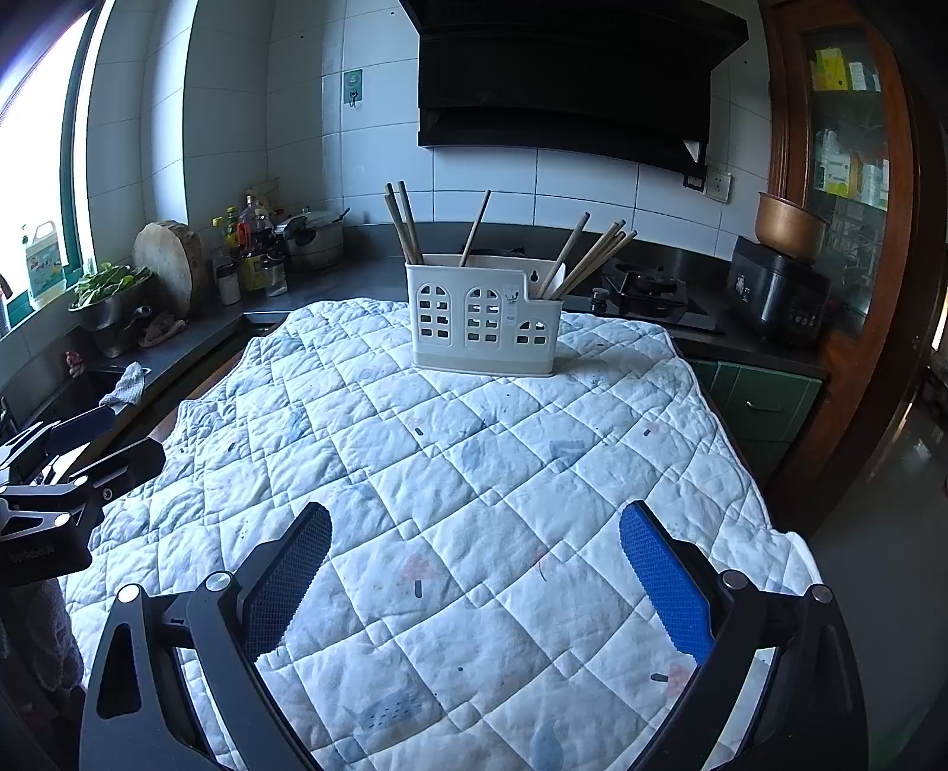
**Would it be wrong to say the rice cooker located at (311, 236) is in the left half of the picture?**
no

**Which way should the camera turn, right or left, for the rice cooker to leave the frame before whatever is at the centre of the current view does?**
right

